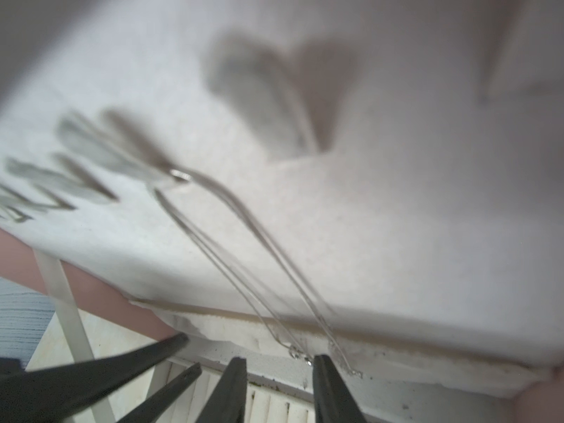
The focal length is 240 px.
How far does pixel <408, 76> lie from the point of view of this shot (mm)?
Depth: 35 millimetres.

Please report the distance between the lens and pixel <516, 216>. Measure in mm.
The camera is 43 millimetres from pixel <516, 216>.

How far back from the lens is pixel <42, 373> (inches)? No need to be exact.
It's roughly 4 inches from the lens.

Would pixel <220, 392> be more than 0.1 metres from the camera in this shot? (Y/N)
N.

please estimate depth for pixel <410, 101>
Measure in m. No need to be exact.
It's roughly 0.04 metres from the lens.

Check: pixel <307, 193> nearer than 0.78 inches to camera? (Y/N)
N.

